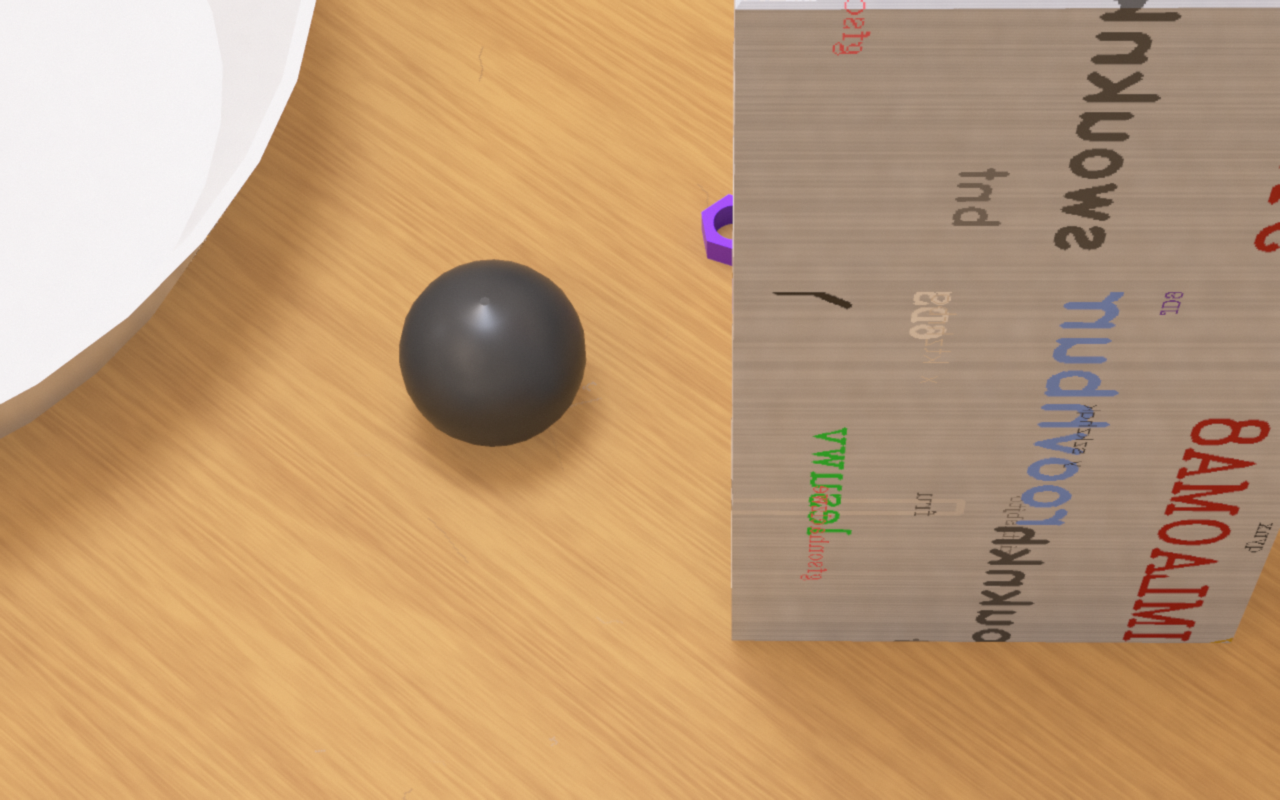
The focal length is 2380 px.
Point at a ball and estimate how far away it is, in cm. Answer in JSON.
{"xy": [492, 353], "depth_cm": 45.1}
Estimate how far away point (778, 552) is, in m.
0.424
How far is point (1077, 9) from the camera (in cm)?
29.7
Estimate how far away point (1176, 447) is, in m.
0.389
